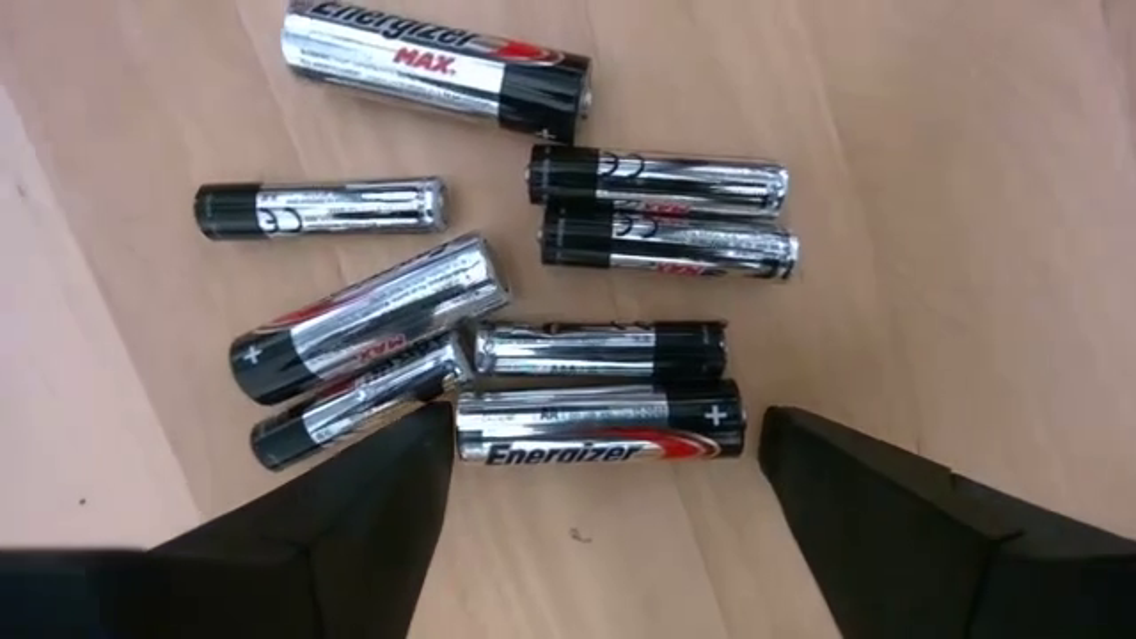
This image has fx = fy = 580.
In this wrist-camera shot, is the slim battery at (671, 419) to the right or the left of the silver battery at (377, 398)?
Right.
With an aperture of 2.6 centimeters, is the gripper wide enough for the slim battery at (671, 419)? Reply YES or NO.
YES.
